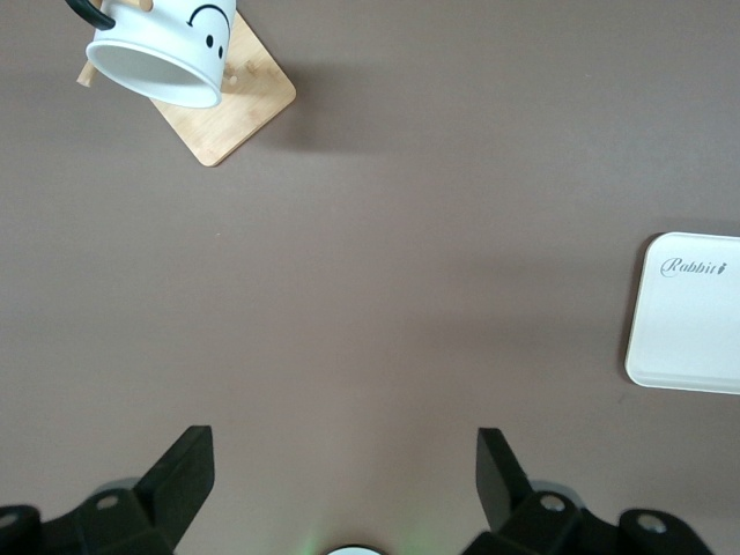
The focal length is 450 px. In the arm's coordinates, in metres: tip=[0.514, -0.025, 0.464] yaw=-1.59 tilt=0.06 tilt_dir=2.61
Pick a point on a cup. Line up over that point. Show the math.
Cup: pixel (165, 51)
Spot straight below the gripper: (376, 279)
Offset right in the picture ≈ -0.137 m
Offset up in the picture ≈ 0.202 m
Picture right, in the arm's axes = (cos(yaw), sin(yaw)) = (cos(-1.59), sin(-1.59)) = (-0.019, -1.000)
Picture up, in the arm's axes = (-sin(yaw), cos(yaw)) = (1.000, -0.019)
Move = offset right × picture right + offset up × picture up = -0.137 × (-0.019, -1.000) + 0.202 × (1.000, -0.019) = (0.205, 0.133) m
Goal = tip + move = (0.514, -0.025) + (0.205, 0.133) = (0.719, 0.108) m
Length of the move = √(0.205² + 0.133²) = 0.244 m
Lined up already (within 0.02 m)? 0.244 ≥ 0.02, so no
